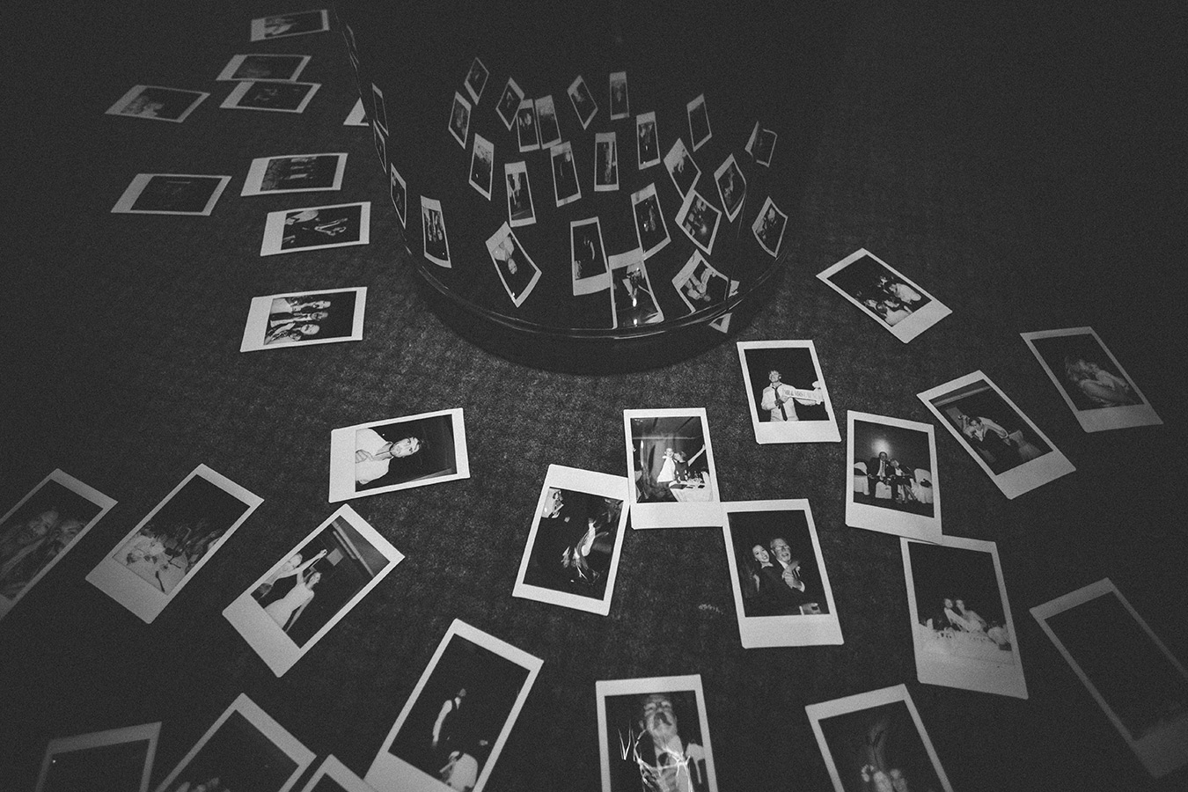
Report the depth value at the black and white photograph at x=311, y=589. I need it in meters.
0.365
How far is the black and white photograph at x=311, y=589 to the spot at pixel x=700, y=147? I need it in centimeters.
27.4
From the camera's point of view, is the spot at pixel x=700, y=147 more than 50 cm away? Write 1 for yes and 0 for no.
0
